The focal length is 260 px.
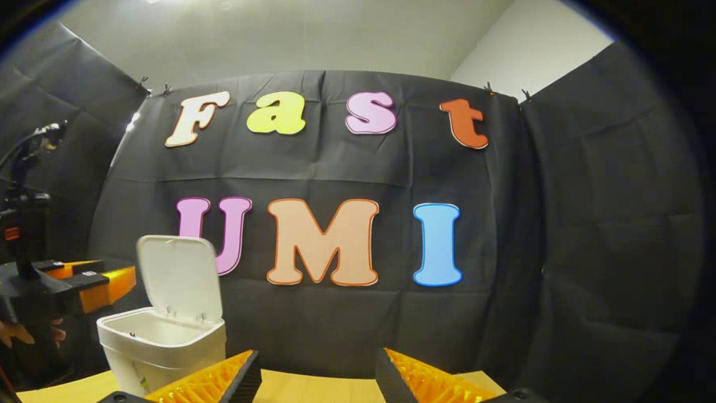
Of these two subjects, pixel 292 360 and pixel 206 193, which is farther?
pixel 206 193

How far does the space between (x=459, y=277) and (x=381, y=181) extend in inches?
17.45

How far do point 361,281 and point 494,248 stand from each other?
1.589 feet

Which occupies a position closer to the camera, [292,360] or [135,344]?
[135,344]

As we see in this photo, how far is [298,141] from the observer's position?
0.959 metres

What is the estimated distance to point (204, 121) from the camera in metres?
1.002

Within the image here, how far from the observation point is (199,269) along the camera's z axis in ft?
1.331

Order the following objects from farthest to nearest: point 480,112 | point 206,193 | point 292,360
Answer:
point 480,112, point 206,193, point 292,360

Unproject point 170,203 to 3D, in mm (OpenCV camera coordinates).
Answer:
(-715, -33, 843)

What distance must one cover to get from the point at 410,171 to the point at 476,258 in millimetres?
401

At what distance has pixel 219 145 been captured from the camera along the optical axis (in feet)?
3.114

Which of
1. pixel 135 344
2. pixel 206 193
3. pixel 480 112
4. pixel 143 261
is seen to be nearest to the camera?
pixel 135 344

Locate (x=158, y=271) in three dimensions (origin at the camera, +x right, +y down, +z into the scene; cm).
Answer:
(-40.2, 14.0, 40.5)

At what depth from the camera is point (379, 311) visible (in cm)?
74.1

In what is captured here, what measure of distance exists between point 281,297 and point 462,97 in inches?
48.07

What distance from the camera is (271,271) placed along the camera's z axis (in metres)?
0.778

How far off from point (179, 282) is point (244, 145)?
2.305ft

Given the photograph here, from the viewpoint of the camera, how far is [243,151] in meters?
0.939

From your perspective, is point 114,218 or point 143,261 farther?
point 114,218

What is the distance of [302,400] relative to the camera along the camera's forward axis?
468 millimetres

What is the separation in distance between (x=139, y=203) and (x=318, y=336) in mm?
940

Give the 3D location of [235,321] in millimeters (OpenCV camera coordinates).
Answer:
(-401, 435, 715)

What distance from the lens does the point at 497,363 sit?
0.677 m
